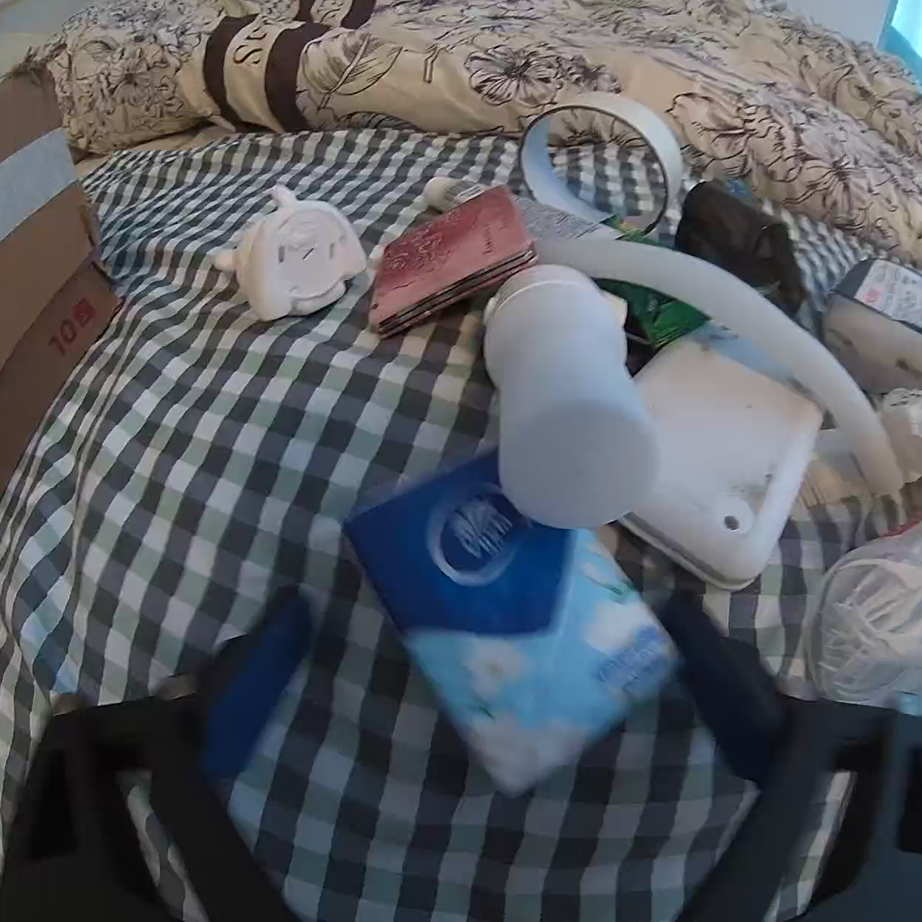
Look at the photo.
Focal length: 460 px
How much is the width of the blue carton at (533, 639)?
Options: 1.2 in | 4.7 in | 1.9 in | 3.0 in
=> 1.9 in
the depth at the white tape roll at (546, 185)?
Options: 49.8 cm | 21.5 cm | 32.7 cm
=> 21.5 cm
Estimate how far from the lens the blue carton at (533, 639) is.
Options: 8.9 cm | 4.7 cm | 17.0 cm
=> 8.9 cm
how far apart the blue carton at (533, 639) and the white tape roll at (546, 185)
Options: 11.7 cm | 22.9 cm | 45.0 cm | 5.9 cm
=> 22.9 cm
